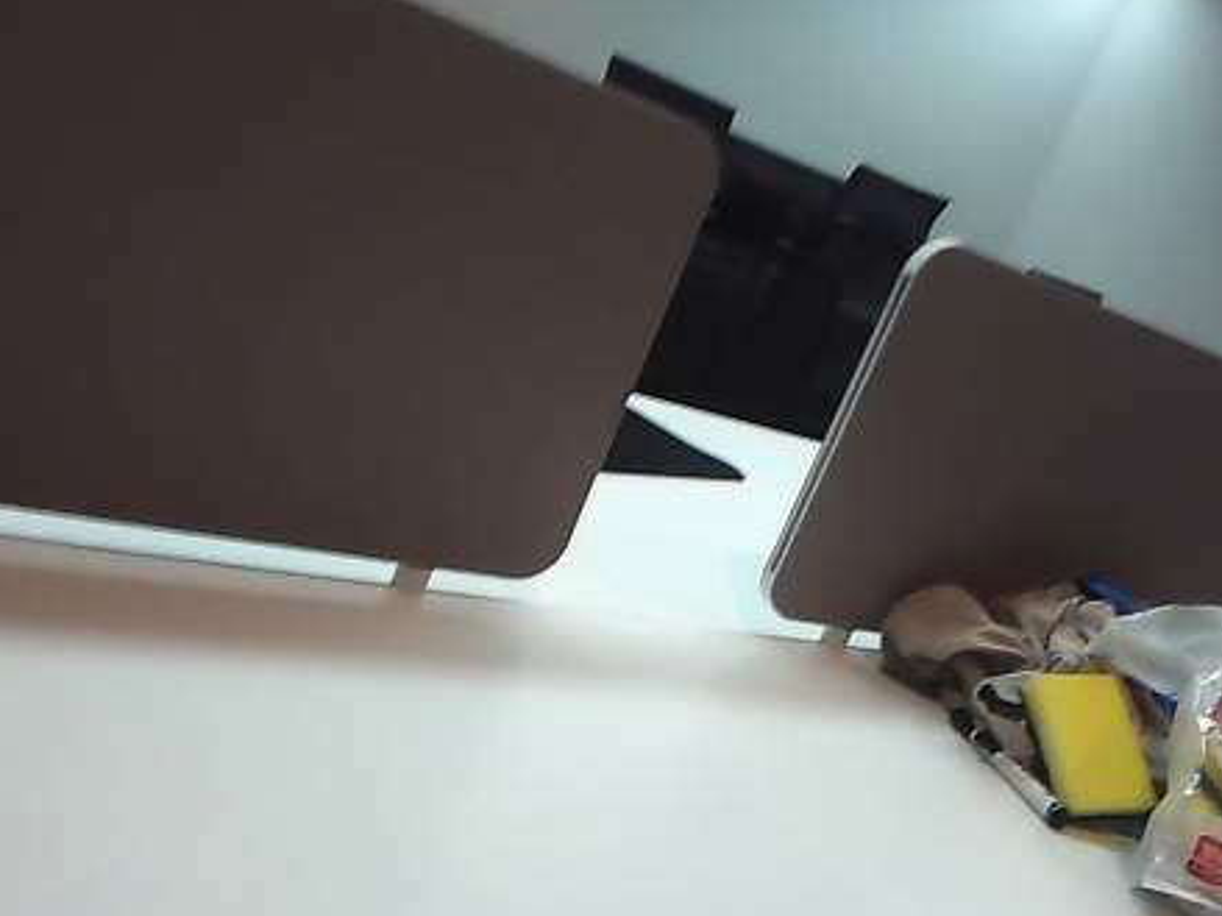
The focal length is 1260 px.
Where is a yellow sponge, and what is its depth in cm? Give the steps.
Pixel: (1078, 711)
Edges: (1070, 674), (1107, 814)
Apparent span = √((1107 - 1070)² + (814 - 674)²) = 145 px
True span ≈ 10.4 cm
Depth = focal length · true span / apparent span = 1260 · 10.4 / 145 = 90.4 cm
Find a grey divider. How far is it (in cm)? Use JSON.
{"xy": [157, 224], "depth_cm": 65.4}
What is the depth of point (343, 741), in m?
0.644
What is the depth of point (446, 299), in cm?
75.1
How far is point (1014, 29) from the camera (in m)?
5.010
